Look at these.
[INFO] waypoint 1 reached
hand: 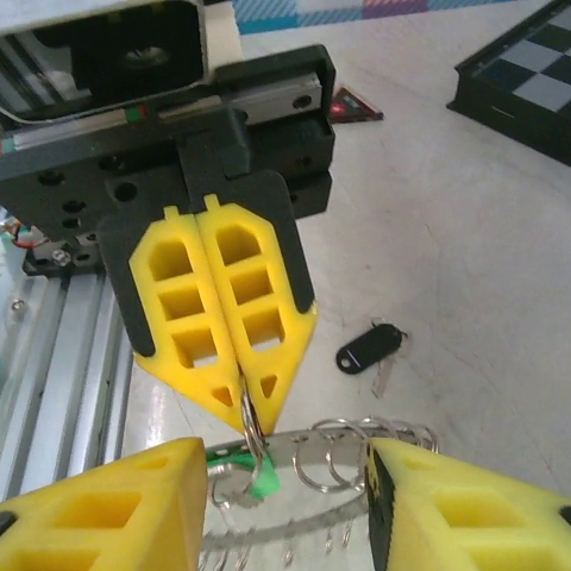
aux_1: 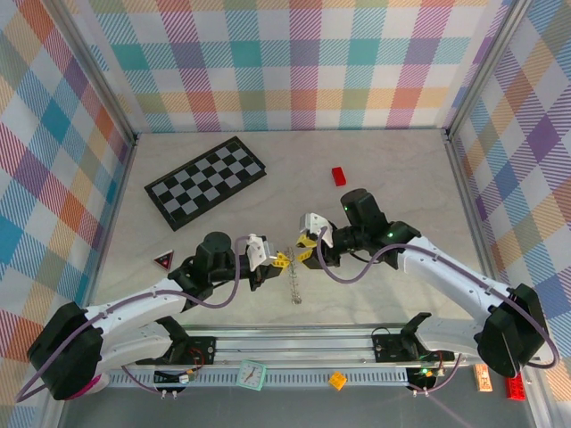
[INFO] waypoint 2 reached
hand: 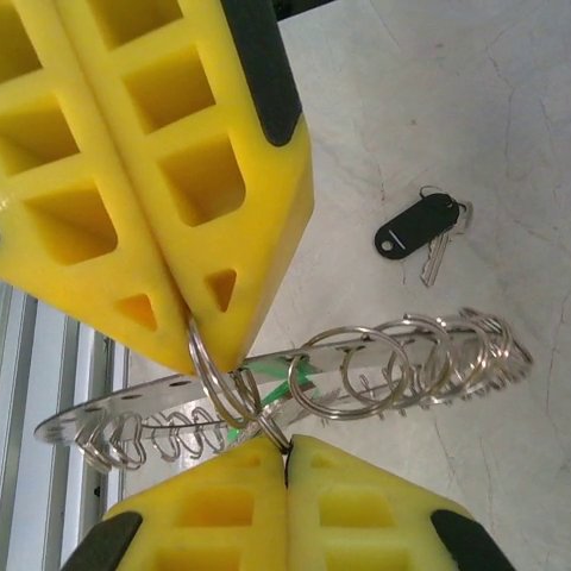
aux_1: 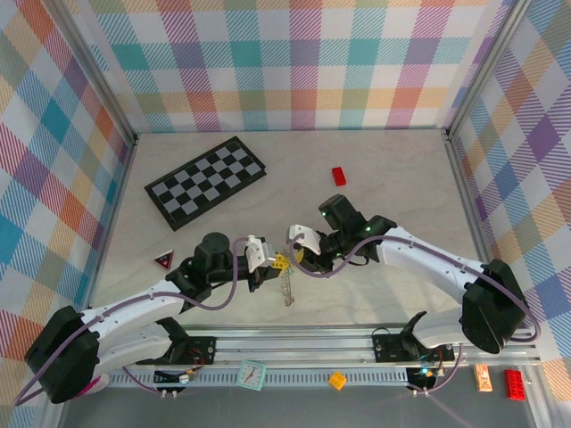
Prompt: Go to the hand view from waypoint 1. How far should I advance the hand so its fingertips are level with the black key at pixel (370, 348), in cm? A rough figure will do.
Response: 20 cm from the fingertips.

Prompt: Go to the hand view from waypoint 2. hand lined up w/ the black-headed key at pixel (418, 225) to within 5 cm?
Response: Nope.

